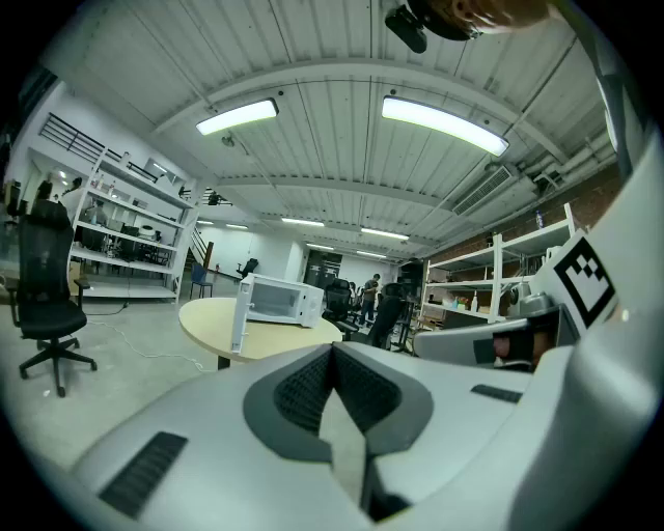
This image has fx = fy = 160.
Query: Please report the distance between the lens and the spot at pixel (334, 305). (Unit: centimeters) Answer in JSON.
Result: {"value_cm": 266.7}
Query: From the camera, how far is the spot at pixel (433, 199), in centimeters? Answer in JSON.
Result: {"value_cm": 246.6}
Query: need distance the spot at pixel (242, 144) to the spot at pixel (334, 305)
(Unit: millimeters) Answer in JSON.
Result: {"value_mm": 2971}
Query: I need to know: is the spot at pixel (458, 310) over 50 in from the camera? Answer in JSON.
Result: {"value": true}
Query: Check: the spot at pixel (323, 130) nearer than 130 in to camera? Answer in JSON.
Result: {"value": true}
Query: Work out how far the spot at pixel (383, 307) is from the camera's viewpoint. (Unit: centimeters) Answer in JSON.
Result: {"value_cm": 134.0}
